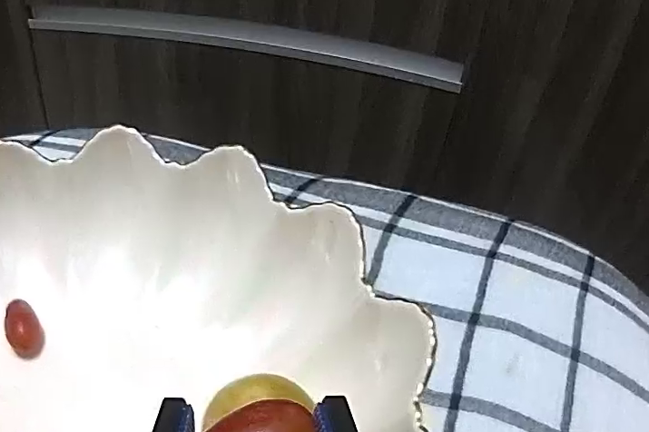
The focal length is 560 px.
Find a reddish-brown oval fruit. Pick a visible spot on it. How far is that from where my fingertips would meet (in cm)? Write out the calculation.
Where the fingertips would meet: pixel (256, 419), depth: about 12.9 cm
Reddish-brown oval fruit: pixel (19, 323), depth: about 24.8 cm
Ahead = object depth - fingertip depth = 24.8 - 12.9 = 11.9 cm
Right of the fingertips: about -11.1 cm
Down from the fingertips: about -0.9 cm
Total distance = sqrt(ahead^2 + right^2 + down^2) = sqrt(11.9^2 + (-11.1)^2 + (-0.9)^2) = 16.3 cm
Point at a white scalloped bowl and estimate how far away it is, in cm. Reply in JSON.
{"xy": [165, 278], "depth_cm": 27.8}
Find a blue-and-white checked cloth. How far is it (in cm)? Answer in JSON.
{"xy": [569, 397], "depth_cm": 24.8}
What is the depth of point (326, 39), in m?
0.618
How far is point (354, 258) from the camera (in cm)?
23.2
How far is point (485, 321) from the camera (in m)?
0.281
